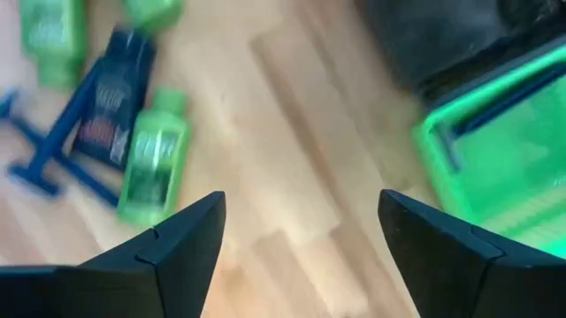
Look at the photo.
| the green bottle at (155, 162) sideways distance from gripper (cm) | left 9.8 |
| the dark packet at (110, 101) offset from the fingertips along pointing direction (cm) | 10.8 |
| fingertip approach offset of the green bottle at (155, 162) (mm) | 89 |
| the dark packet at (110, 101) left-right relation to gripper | left |
